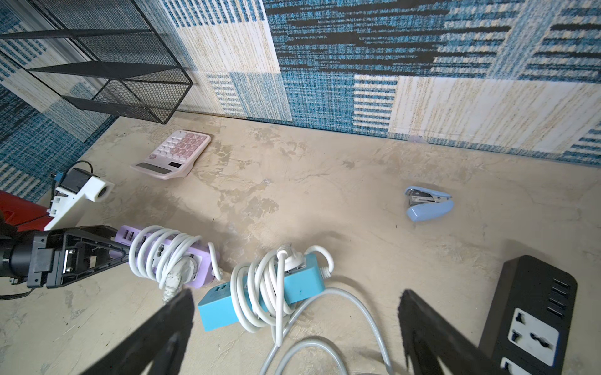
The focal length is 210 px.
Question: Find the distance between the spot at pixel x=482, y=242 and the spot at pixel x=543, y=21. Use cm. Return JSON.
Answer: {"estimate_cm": 24.6}

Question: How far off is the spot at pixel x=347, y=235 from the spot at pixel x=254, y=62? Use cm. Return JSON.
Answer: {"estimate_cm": 35.0}

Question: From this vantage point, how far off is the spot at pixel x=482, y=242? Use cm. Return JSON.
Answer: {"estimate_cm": 29.0}

